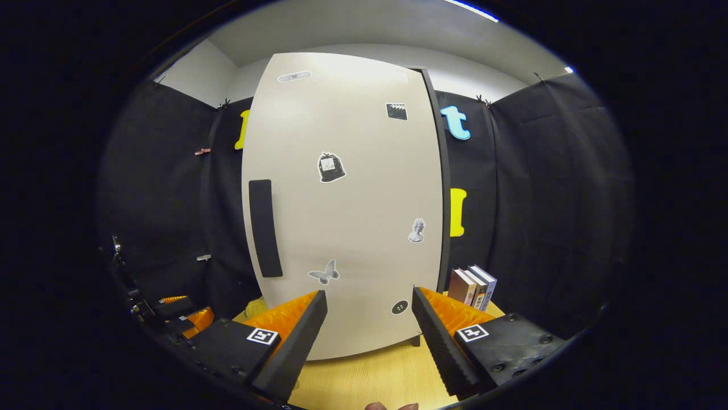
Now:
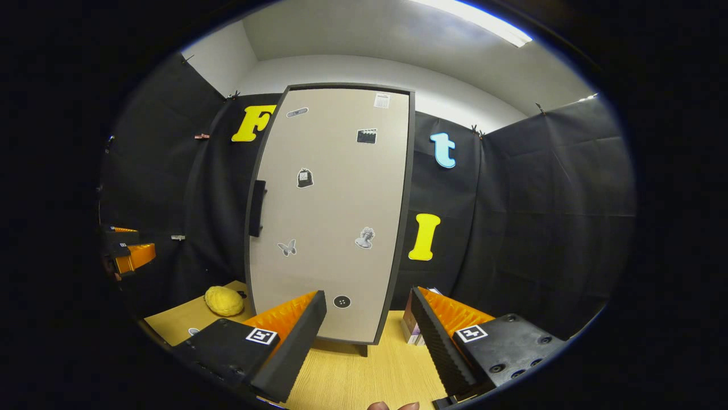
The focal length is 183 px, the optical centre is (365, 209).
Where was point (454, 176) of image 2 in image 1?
[471, 147]
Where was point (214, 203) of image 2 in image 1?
[232, 214]
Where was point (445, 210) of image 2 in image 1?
[469, 182]
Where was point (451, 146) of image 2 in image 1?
[463, 117]
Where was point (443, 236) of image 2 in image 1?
[471, 208]
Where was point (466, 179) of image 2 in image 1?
[483, 149]
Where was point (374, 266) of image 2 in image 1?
[426, 254]
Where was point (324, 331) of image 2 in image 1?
[380, 327]
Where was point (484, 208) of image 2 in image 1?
[506, 177]
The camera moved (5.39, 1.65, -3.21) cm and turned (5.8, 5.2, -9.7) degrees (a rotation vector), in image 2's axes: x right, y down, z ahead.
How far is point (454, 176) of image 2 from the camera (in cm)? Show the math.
In image 1: (471, 147)
Lens distortion: too large to triangulate
Depth: about 108.3 cm
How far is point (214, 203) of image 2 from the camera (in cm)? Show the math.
In image 1: (232, 214)
Lens distortion: too large to triangulate
Depth: about 69.1 cm
